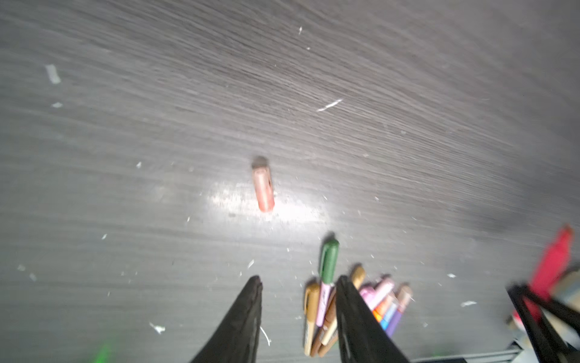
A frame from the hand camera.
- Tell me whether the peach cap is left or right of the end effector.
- Left.
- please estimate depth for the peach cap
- Around 7.0 inches.
